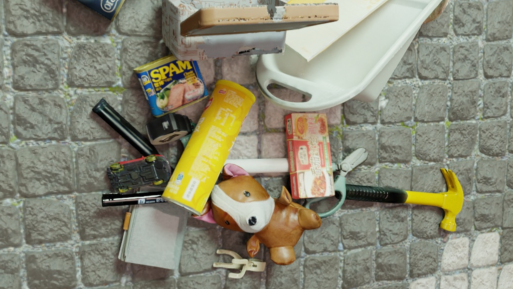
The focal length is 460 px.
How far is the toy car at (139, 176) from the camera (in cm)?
74.3
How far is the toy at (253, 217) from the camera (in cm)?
78.9
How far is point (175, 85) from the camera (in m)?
0.715
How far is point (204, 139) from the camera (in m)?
0.697
